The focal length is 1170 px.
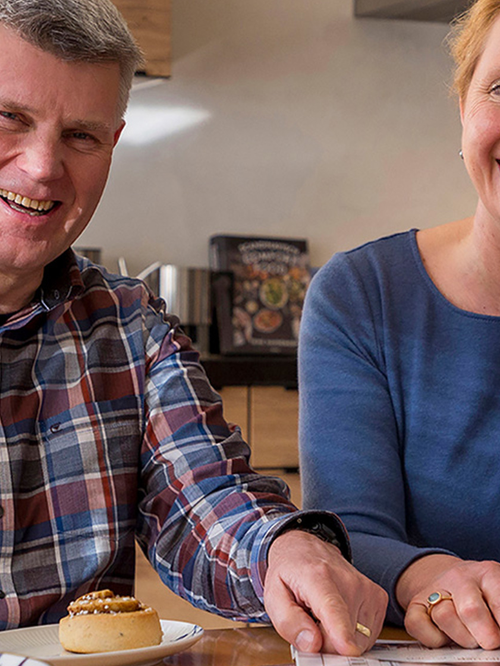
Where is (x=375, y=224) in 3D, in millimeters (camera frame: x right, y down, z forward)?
(453, -393, 4201)

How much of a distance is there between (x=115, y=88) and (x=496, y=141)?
0.50 metres

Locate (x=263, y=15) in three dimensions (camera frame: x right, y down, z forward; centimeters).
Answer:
(5, -109, 401)

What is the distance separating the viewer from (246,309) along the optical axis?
12.5 ft

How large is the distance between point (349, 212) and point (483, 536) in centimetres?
281

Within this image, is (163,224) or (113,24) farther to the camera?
(163,224)

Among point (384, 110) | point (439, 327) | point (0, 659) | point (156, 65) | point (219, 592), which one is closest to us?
point (0, 659)

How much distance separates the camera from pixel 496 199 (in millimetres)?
1500

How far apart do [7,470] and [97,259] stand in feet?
8.01

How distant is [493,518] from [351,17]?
9.96 ft

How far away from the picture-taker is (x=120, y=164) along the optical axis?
12.5 feet

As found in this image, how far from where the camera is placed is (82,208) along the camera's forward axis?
1.33 metres

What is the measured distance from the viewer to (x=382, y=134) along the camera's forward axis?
4.22m

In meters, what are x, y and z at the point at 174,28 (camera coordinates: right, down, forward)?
(-0.25, -1.01, 3.90)

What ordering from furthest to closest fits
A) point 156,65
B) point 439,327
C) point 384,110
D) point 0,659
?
point 384,110
point 156,65
point 439,327
point 0,659

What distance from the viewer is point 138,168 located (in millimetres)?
3831

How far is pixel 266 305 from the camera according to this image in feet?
12.7

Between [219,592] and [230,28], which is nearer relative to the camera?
[219,592]

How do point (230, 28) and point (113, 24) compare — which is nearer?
point (113, 24)

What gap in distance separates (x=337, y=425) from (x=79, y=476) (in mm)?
320

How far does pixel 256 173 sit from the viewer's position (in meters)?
4.00

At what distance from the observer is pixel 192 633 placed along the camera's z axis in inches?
40.1

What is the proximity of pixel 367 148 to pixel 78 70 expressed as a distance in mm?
3006
